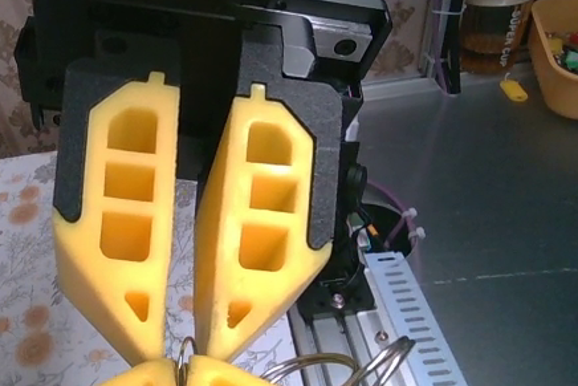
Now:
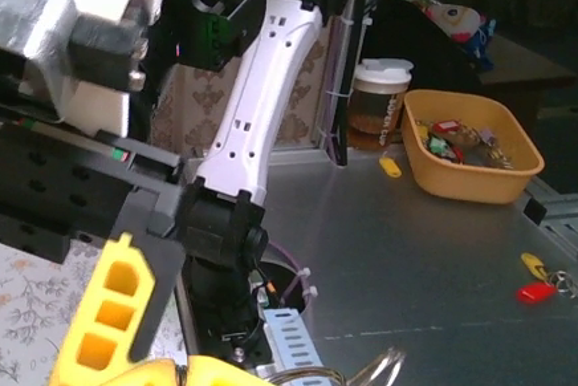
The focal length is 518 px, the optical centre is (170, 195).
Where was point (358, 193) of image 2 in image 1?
[474, 122]
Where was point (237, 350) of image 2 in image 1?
[336, 297]
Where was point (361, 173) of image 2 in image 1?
[477, 100]
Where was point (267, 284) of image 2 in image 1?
[368, 227]
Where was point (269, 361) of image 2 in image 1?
[371, 307]
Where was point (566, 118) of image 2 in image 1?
out of view
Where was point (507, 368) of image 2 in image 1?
out of view
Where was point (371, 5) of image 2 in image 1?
out of view
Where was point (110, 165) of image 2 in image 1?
moved
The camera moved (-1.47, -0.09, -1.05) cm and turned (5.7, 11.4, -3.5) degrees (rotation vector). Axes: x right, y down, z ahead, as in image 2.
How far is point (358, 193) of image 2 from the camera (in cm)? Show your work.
In image 1: (474, 122)
Lens distortion: small
With the camera's turn undone = (474, 122) rotated by (-5.7, -11.4, 3.5) degrees = (349, 192)
Disparity in x = 349 - 358 = -9 px, too small to triangulate
Depth ~ 75.7 cm
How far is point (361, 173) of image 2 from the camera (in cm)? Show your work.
In image 1: (477, 100)
Lens distortion: small
With the camera's turn undone = (477, 100) rotated by (-5.7, -11.4, 3.5) degrees = (352, 173)
Disparity in x = 352 - 361 = -9 px, too small to triangulate
Depth ~ 79.9 cm
